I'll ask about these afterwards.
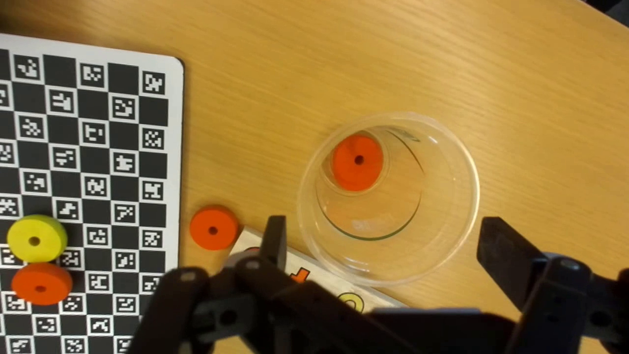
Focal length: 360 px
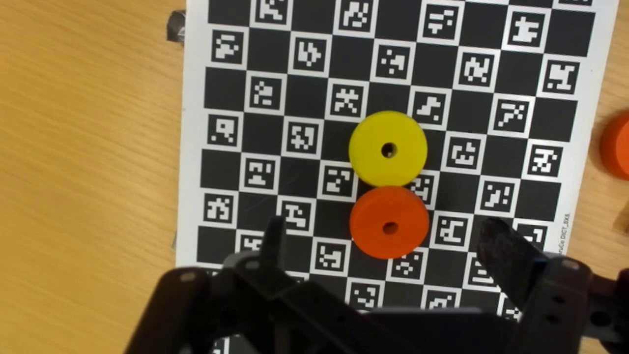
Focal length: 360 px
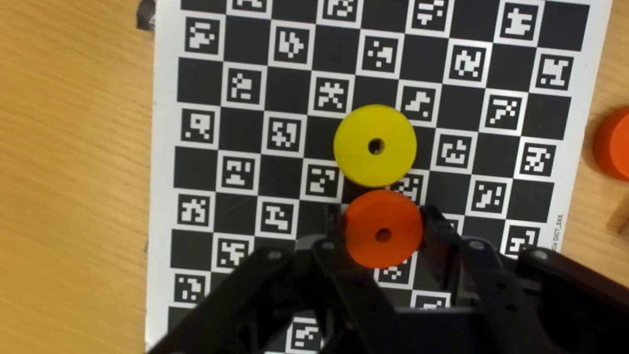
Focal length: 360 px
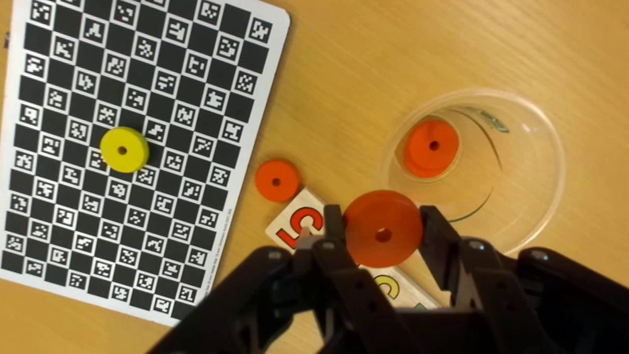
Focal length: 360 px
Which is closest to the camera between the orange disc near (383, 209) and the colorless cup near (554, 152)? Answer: the orange disc
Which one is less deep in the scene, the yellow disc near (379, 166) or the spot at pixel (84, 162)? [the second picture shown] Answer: the yellow disc near (379, 166)
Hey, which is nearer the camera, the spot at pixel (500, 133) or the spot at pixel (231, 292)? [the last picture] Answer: the spot at pixel (231, 292)
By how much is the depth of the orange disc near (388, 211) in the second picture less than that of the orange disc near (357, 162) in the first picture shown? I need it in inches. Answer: 4.4 inches
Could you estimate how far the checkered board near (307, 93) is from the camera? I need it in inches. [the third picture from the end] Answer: 6.9 inches
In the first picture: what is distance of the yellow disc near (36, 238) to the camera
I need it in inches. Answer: 10.3 inches
